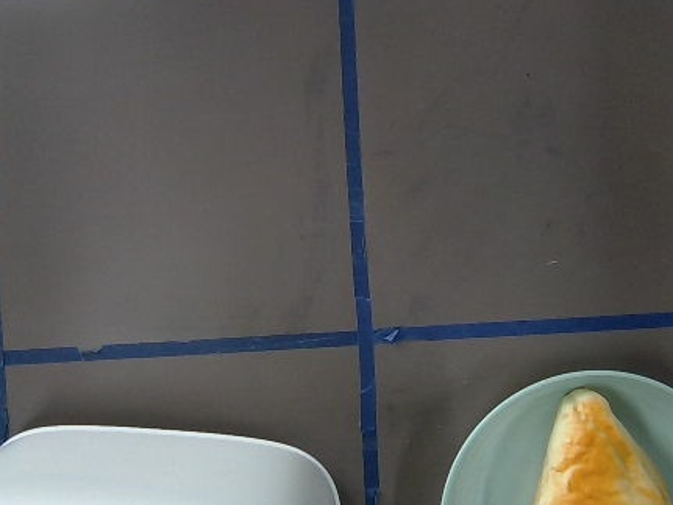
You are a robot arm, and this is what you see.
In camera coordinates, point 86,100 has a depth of 479 millimeters.
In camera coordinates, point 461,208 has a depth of 475 millimeters.
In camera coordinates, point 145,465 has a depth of 392 millimeters.
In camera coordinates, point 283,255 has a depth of 478 millimeters.
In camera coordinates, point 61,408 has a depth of 481 millimeters.
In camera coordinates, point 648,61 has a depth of 471 millimeters.
